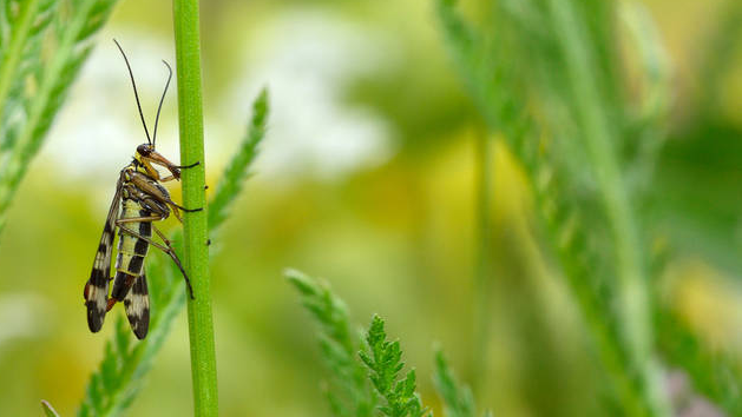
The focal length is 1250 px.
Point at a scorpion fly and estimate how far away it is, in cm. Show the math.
Location: (135, 229)
Endpoints: (97, 330), (165, 61)
Apparent span = √((165 − 97)² + (330 − 61)²) = 277 px
Actual span ≈ 2.4 cm
Depth = focal length × actual span ÷ apparent span = 1250 × 2.4 ÷ 277 = 10.8 cm
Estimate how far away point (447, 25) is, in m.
0.11
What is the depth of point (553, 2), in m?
0.13
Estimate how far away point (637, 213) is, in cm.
12.8
